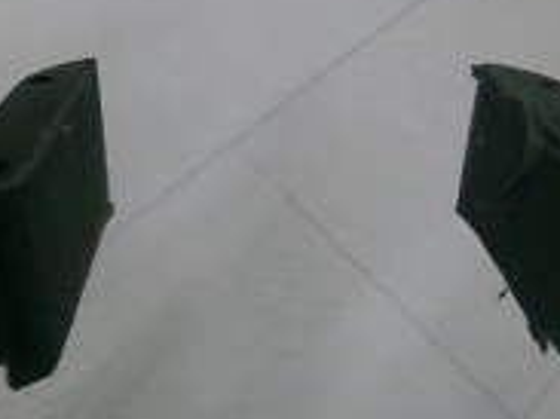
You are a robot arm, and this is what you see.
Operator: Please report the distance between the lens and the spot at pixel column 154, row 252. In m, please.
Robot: Roughly 0.157 meters
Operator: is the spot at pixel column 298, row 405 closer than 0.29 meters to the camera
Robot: Yes
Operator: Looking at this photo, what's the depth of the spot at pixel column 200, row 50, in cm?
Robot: Roughly 18.2 centimeters
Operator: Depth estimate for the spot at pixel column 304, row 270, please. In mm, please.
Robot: Roughly 159 millimeters
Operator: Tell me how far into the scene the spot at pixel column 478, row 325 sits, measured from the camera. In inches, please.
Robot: Roughly 6.2 inches
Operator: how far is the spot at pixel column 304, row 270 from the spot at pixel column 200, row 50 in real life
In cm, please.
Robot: Roughly 6.9 centimeters
